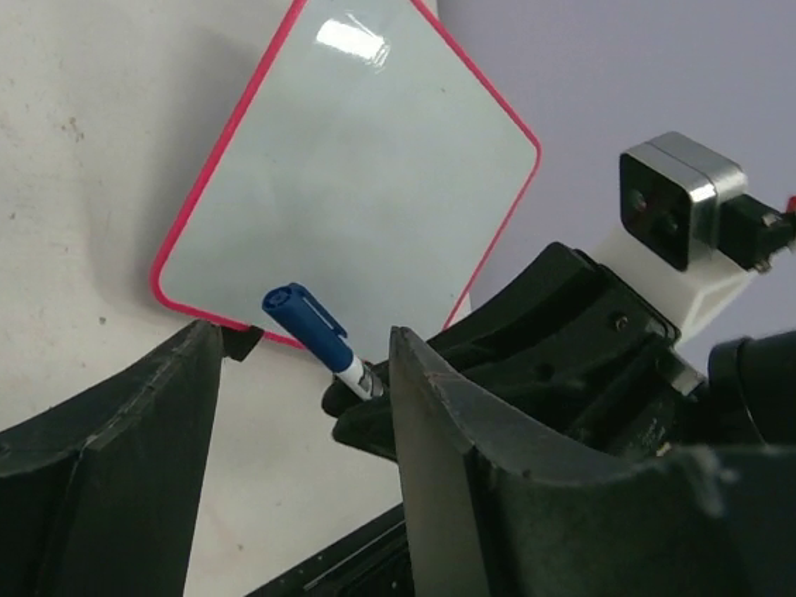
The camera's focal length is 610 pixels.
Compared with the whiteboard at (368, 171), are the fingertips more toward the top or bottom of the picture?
bottom
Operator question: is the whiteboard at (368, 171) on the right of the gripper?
yes
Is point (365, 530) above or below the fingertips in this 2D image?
below
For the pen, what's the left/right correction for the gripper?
left by 0.4 centimetres
